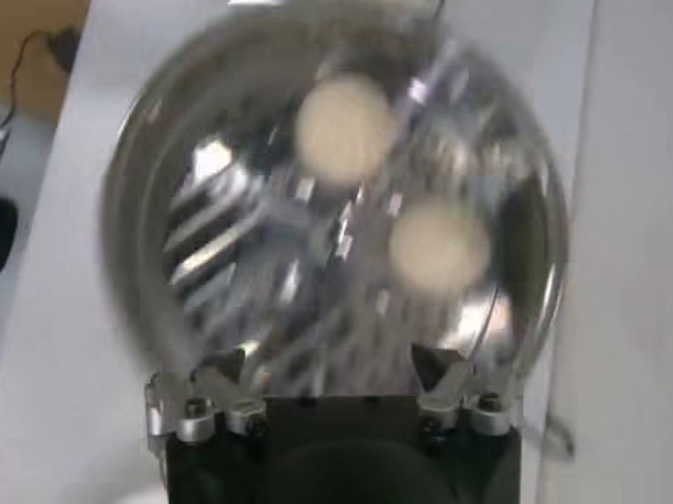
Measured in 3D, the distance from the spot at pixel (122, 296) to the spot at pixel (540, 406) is 0.46 m.
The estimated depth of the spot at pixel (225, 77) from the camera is 0.32 m.
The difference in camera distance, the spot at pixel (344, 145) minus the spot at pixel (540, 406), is -0.17 m.
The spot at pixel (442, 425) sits 0.15 m from the camera.
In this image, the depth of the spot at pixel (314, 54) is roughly 0.33 m.
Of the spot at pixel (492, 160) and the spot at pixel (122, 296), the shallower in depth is the spot at pixel (122, 296).
